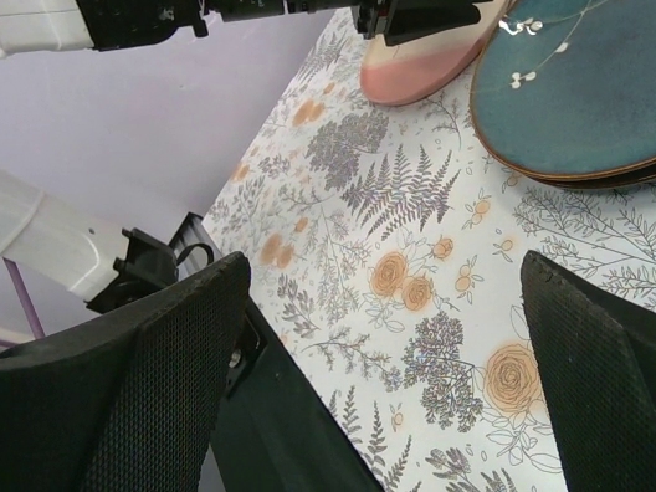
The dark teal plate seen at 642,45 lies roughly 27 cm from the fingertips.
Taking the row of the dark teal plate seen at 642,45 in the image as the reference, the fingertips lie below it.
